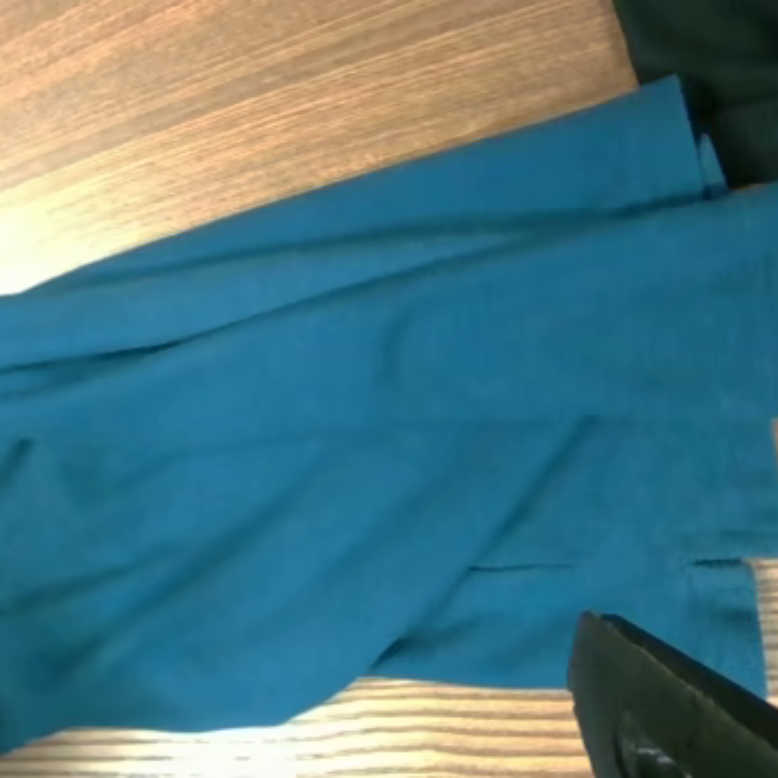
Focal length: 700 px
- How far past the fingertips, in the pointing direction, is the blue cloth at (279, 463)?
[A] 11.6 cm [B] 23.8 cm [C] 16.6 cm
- B
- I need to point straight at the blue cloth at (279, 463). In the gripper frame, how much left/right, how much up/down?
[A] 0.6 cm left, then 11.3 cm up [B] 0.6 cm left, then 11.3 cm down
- B
